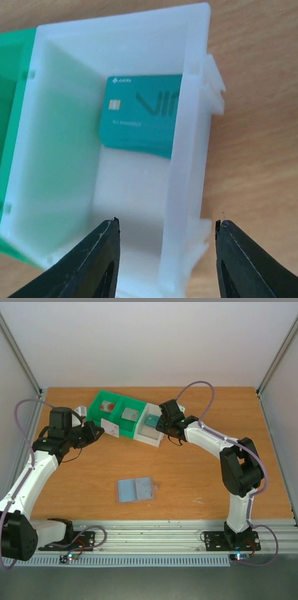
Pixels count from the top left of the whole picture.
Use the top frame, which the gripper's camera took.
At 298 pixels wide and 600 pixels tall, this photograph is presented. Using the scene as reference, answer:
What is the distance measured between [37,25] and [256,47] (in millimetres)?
257

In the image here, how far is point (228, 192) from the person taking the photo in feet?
0.582

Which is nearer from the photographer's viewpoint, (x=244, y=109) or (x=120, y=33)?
(x=120, y=33)

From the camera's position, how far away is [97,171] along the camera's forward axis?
0.223 m

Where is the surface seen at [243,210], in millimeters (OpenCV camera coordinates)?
(68, 44, 171)

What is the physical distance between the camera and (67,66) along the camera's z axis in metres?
0.183

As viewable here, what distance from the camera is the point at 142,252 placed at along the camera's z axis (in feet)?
0.649

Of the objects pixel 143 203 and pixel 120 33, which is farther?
pixel 143 203

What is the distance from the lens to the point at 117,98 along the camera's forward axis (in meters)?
0.210

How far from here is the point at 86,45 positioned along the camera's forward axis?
16.6cm

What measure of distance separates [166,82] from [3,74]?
169mm

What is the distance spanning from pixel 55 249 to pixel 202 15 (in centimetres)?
18.6

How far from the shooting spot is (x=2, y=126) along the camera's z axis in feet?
0.888

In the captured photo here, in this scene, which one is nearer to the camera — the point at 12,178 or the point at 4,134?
the point at 12,178

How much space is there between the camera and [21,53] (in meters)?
0.198

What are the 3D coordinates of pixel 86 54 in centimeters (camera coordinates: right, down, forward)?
(-4.5, -6.8, 17.8)

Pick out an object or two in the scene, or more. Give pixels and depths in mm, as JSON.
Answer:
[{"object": "teal card", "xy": [139, 114], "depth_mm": 200}]

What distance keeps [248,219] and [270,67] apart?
0.112 meters
